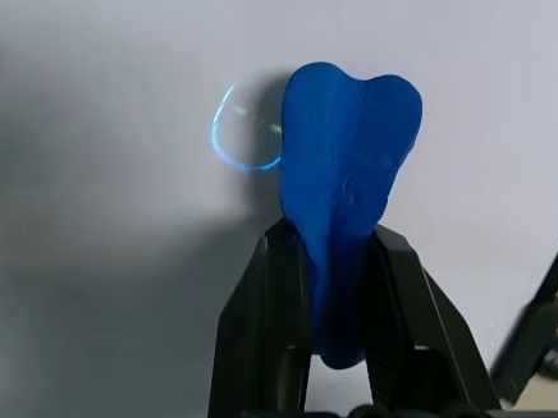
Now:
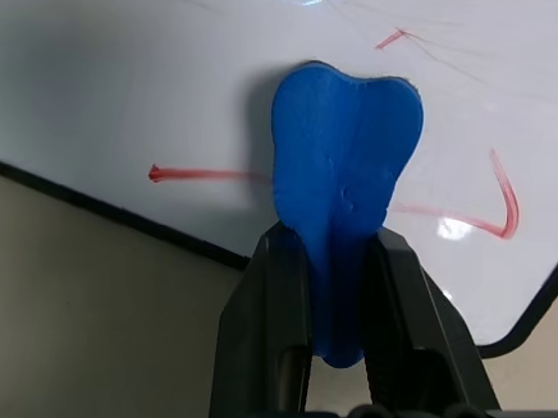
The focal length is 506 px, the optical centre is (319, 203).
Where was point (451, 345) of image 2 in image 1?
on the gripper
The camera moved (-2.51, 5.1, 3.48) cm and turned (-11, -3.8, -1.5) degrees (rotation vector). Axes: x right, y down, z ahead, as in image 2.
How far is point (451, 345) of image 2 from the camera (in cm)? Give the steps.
Same point in image 1: it moves with the camera, so can't triangulate
Depth ≈ 8.8 cm
